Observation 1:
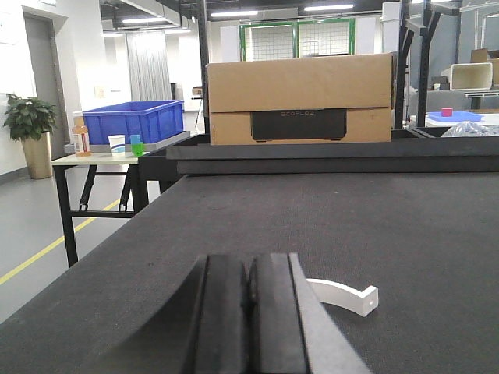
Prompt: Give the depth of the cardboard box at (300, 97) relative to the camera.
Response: 102.9 cm.

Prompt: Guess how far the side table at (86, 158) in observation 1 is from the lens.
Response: 163.0 cm from the camera.

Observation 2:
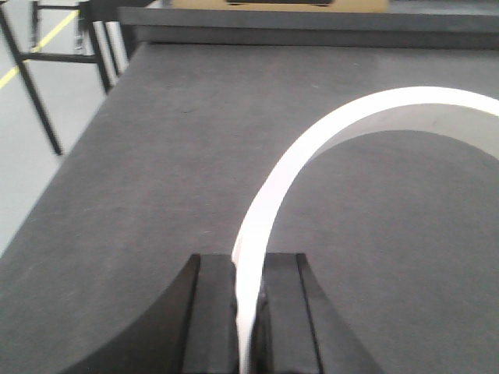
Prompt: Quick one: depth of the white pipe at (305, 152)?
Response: I'd say 12.2 cm.

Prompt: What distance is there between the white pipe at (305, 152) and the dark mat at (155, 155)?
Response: Looks like 48.5 cm.

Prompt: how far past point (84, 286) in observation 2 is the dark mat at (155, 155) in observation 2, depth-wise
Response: 18.4 cm behind.

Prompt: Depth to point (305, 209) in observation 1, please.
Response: 74.5 cm.

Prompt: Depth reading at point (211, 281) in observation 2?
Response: Its depth is about 9.3 cm.

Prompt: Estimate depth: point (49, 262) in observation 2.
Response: 42.5 cm, roughly.

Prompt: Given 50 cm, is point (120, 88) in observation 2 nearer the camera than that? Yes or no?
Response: no

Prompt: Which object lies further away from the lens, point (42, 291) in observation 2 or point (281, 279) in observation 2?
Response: Point (42, 291) in observation 2 sits farther back.

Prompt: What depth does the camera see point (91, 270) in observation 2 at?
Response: About 41.5 cm from the camera.

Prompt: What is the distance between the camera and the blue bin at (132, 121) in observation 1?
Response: The camera is 156.5 cm from the blue bin at (132, 121) in observation 1.

